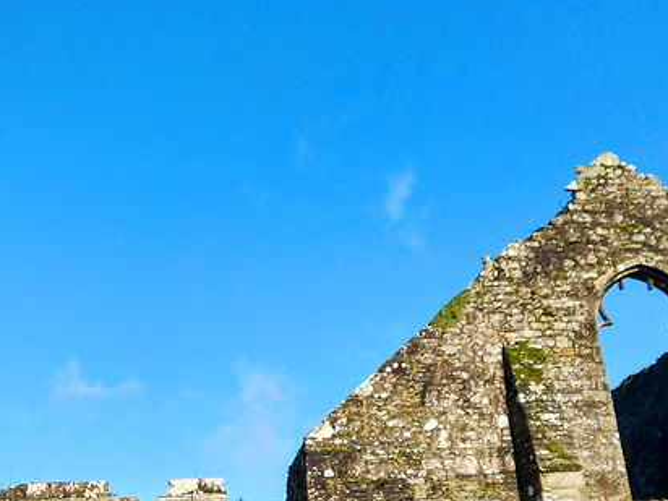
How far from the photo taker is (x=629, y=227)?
1662cm

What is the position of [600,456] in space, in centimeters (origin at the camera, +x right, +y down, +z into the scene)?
(437, 341, 1507)

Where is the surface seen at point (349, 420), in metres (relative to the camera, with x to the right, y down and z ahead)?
(0.24, 2.92, 15.10)

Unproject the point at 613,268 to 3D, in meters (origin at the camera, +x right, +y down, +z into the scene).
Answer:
(4.99, 0.31, 16.30)

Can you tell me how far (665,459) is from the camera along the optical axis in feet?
59.6

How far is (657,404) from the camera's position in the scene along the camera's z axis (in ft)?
61.7

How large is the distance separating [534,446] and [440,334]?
2474 millimetres

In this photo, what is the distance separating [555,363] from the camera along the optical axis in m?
15.6

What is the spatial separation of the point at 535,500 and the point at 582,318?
3461 millimetres

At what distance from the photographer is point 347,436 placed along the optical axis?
15.0 m

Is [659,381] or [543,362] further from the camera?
[659,381]

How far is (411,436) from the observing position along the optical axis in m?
15.1

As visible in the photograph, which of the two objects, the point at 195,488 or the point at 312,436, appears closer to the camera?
the point at 312,436

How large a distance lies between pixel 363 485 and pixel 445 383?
2290 mm

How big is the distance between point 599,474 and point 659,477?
4.15 m

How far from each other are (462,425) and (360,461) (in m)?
1.88

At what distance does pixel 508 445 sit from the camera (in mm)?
15210

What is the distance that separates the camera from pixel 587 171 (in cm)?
1693

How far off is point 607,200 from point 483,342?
3.66m

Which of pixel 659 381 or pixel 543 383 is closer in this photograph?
pixel 543 383

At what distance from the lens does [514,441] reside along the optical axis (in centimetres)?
1521
